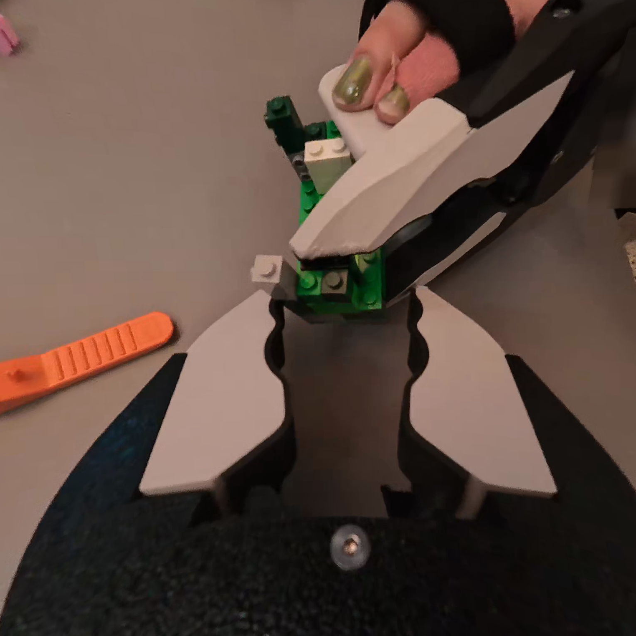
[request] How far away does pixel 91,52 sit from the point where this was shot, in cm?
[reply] 22.2 centimeters
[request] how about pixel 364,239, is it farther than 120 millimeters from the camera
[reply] No
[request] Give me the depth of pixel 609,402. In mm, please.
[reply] 155 millimeters
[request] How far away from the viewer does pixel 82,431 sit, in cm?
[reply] 14.1 centimeters
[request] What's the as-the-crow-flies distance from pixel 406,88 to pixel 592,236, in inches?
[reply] 7.1 inches
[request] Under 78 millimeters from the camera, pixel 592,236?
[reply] No
